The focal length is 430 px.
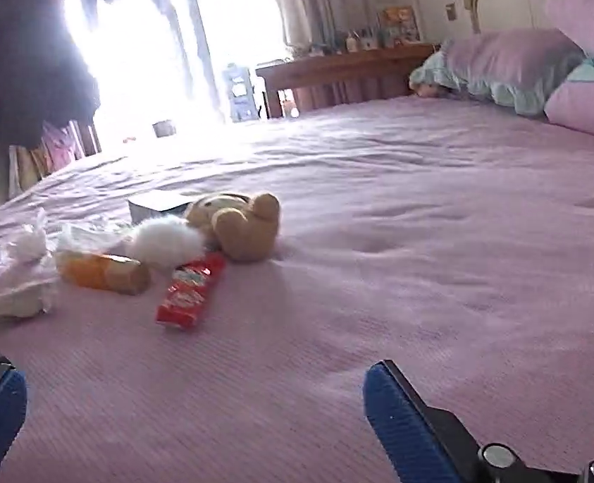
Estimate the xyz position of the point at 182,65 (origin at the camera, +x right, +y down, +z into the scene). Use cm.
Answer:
(-70.4, -115.3, 259.6)

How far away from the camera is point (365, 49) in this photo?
244.3cm

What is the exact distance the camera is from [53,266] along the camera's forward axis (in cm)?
48.8

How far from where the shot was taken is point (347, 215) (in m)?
0.53

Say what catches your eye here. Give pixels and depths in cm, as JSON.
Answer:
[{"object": "red snack wrapper", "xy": [189, 293], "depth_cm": 34.4}]

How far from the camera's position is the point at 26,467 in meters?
0.20

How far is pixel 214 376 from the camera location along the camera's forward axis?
0.909ft

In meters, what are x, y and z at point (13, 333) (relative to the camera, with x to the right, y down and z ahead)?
(-0.266, 0.090, 0.342)

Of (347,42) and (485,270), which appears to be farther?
(347,42)

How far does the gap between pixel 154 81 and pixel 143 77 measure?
3.27 inches

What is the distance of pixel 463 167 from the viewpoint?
0.68 metres

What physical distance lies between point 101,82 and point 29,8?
82.0 cm

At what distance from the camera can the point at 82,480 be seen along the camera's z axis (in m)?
0.19

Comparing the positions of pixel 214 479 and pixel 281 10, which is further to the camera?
pixel 281 10

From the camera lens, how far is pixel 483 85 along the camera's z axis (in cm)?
121.8

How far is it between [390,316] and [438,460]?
0.816 ft

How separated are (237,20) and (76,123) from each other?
123.9 centimetres

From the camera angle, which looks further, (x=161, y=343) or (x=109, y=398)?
(x=161, y=343)
